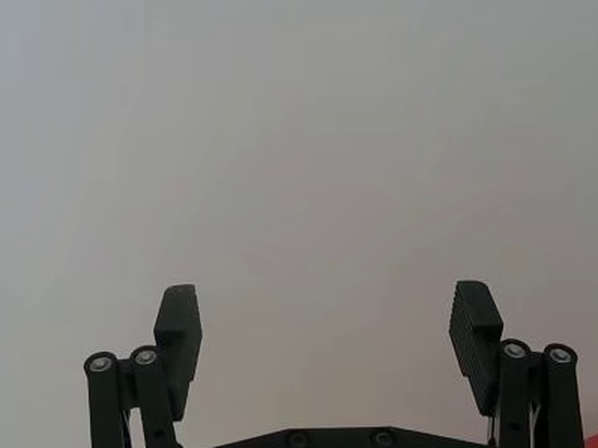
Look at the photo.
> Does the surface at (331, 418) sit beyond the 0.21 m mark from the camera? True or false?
true
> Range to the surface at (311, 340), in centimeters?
43.6 cm
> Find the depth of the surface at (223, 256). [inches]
16.3 in
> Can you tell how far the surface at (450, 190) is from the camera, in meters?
0.451 m
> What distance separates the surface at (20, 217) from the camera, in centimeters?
37.5 cm
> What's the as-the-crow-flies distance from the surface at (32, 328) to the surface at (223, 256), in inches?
5.3 in
